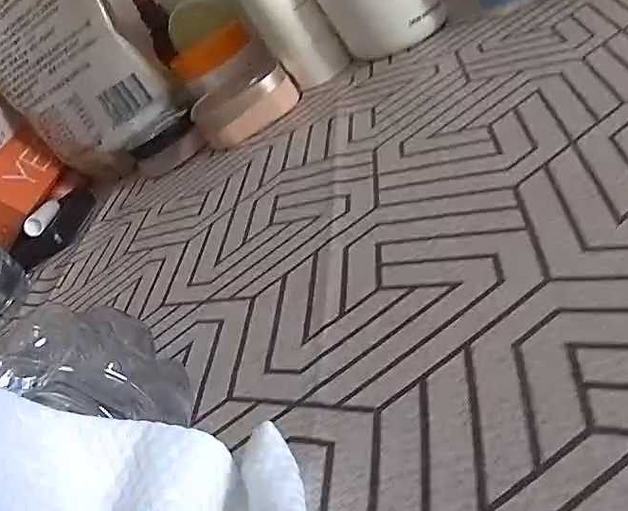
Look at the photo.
(1) Let me know the depth of the paper towel at pixel x=67, y=504. A rough figure will do.
Solution: Approximately 117mm
(2) Tell me how far it is between the paper towel at pixel x=67, y=504 and the spot at pixel x=507, y=365. A rough figure will do.
Solution: Approximately 116mm
(3) What's the camera-distance offset of the spot at pixel x=512, y=32 beyond the spot at pixel x=396, y=340? A rough figure will do.
Solution: Approximately 166mm
(4) what is distance of the spot at pixel x=507, y=365 to the camera
A rough figure will do.
Solution: Approximately 180mm
(5) In this picture, how far from the camera is the spot at pixel x=415, y=42? A rough figure will do.
Solution: Approximately 442mm
(6) how far between the spot at pixel x=555, y=408 and the spot at pixel x=392, y=368
A rough figure will do.
Solution: Approximately 56mm
(7) How far does the spot at pixel x=555, y=408 lie from the point of view of this shot? A rough figure will do.
Solution: Approximately 160mm
